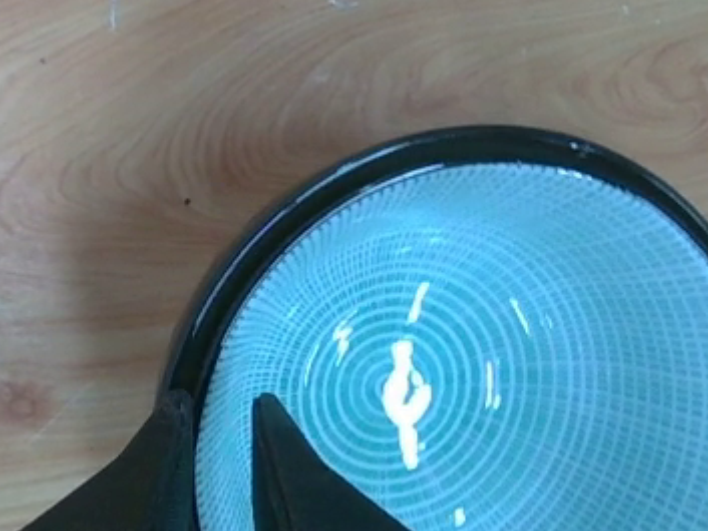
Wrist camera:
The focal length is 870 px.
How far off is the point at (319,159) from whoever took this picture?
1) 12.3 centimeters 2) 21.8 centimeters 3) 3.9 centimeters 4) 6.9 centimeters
2) 21.8 centimeters

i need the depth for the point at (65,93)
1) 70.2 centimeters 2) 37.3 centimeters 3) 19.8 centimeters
3) 19.8 centimeters

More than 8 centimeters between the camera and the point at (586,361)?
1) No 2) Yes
2) Yes

